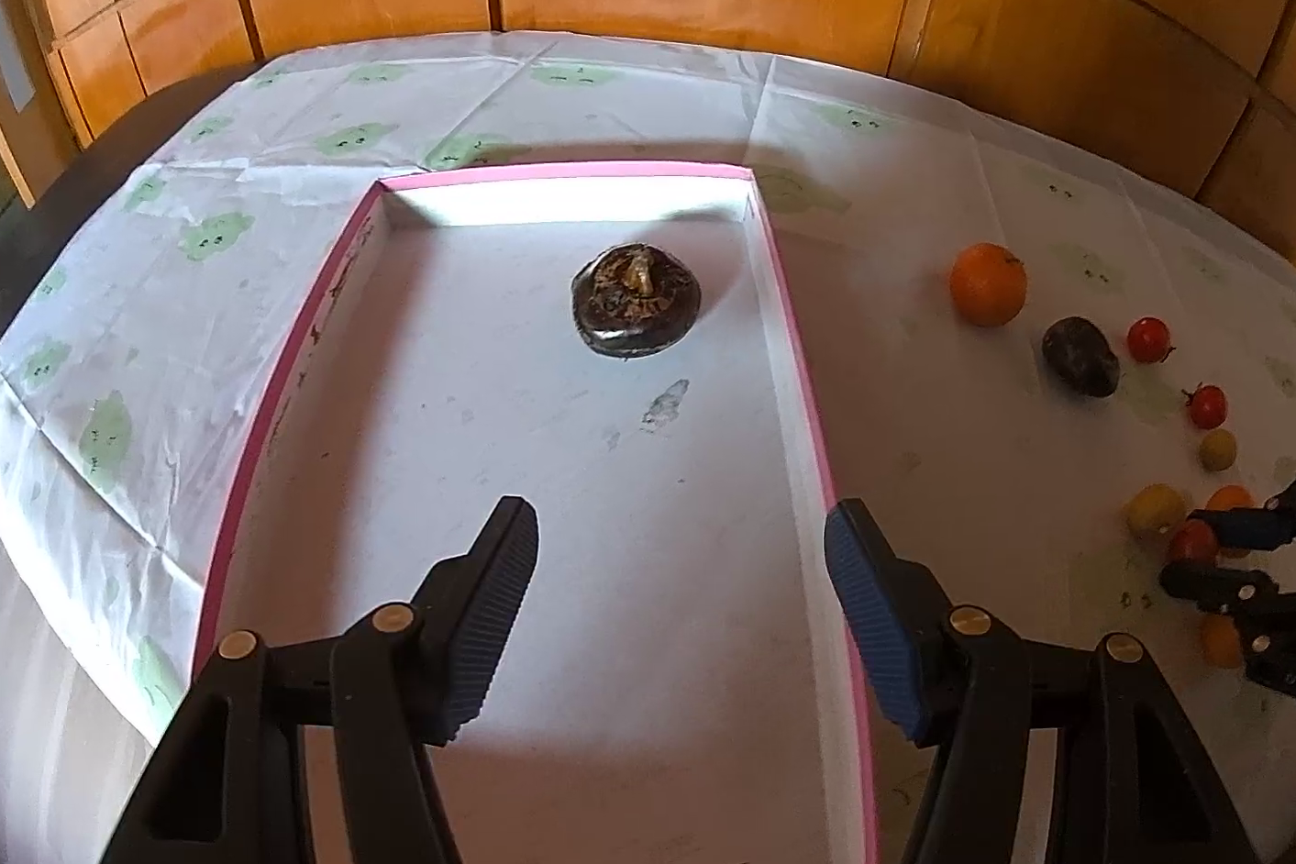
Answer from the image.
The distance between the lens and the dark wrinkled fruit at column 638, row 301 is 200 mm.
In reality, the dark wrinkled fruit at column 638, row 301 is 49 mm wide.
